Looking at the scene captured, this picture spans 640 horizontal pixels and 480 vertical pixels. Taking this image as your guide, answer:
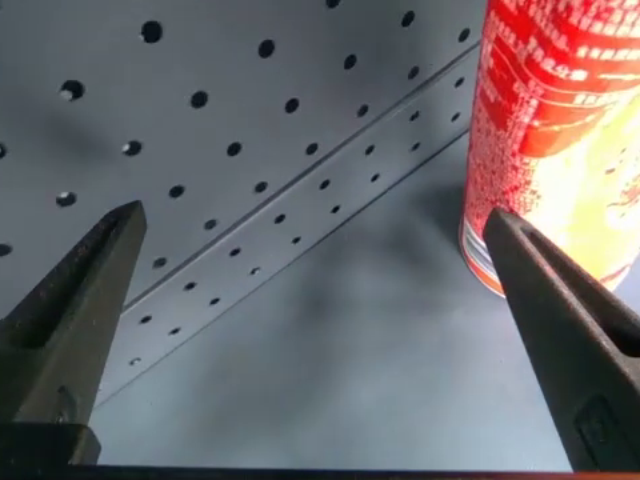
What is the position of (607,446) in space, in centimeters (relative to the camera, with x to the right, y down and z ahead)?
(5.2, 3.8, 8.3)

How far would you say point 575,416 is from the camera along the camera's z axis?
92 millimetres

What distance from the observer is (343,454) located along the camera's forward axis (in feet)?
0.603

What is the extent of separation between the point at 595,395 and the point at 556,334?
0.050ft

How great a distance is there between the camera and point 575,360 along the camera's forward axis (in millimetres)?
92

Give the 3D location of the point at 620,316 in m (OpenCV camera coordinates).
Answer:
(0.060, 0.015, 0.092)

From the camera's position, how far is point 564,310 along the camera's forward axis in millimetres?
96

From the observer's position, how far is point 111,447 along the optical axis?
201 mm

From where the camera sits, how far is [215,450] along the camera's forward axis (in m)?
0.192

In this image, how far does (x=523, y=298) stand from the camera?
112 mm

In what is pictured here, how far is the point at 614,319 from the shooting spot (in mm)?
92

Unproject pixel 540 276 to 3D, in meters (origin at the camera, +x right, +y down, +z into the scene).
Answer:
(0.050, 0.008, 0.104)

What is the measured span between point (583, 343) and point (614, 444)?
18 millimetres

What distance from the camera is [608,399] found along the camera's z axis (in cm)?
8.3
